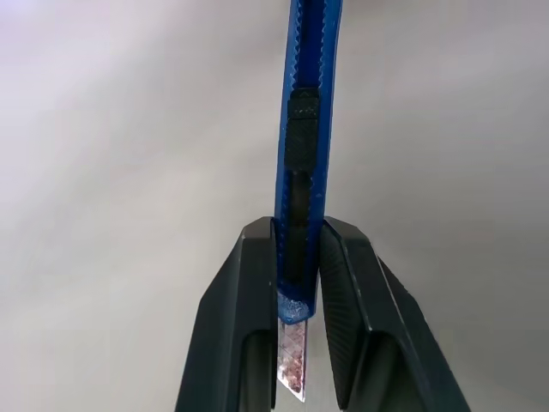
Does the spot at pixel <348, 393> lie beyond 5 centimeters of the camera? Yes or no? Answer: yes
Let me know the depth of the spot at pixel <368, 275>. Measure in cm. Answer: 6.7 centimeters
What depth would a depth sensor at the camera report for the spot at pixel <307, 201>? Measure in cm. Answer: 8.8 centimeters
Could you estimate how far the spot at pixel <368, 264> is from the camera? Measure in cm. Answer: 6.9 centimeters
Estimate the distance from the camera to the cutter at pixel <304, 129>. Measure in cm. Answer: 8.6 centimeters
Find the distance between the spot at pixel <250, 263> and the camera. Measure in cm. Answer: 6.9 centimeters
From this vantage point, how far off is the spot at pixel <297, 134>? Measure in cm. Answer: 8.6 centimeters
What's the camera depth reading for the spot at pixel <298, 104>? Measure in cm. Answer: 8.6 centimeters
